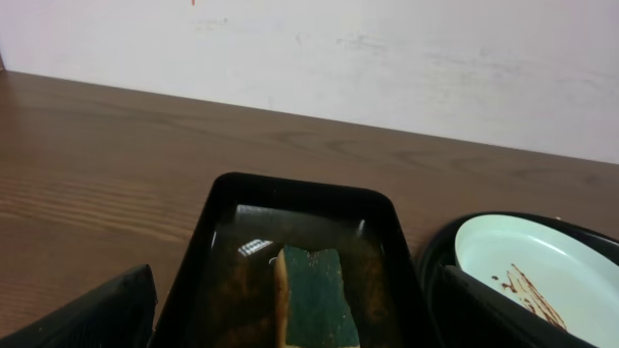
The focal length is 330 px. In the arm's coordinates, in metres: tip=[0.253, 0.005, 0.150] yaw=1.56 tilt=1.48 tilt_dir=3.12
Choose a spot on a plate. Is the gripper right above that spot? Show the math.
Plate: pixel (527, 260)
Where the gripper would land: below the picture
Error right in the picture ≈ 0.273 m
Error up in the picture ≈ 0.183 m
Picture right, in the arm's axes = (cos(yaw), sin(yaw)) = (cos(1.56), sin(1.56)) = (0.011, 1.000)
Picture up, in the arm's axes = (-sin(yaw), cos(yaw)) = (-1.000, 0.011)
Move = error right × picture right + error up × picture up = 0.273 × (0.011, 1.000) + 0.183 × (-1.000, 0.011) = (-0.180, 0.275) m
Goal = tip + move = (0.253, 0.005) + (-0.180, 0.275) = (0.073, 0.280) m
Length of the move = √((-0.180)² + 0.275²) = 0.329 m
Lined up (within 0.02 m)? 0.329 ≥ 0.02, so no
